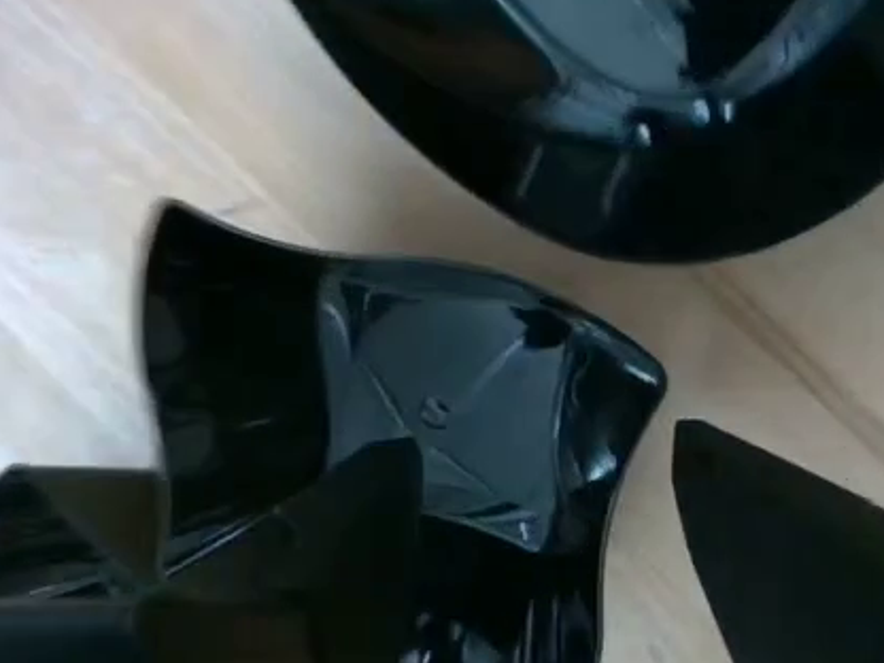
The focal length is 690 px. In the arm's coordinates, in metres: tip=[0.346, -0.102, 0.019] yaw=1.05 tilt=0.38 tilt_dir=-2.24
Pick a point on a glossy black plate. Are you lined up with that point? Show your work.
Glossy black plate: at (428, 415)
Spot straight below the gripper: (572, 399)
Offset right in the picture ≈ -0.027 m
Offset up in the picture ≈ -0.005 m
Picture right, in the arm's axes = (cos(yaw), sin(yaw)) = (cos(1.05), sin(1.05)) = (0.498, 0.867)
Picture up, in the arm's axes = (-sin(yaw), cos(yaw)) = (-0.867, 0.498)
Move = offset right × picture right + offset up × picture up = -0.027 × (0.498, 0.867) + (-0.005) × (-0.867, 0.498) = (-0.009, -0.026) m
New position = tip + move = (0.346, -0.102) + (-0.009, -0.026) = (0.337, -0.128) m
Distance to move = √((-0.009)² + (-0.026)²) = 0.028 m
Lined up (within 0.02 m)? 0.028 ≥ 0.02, so no
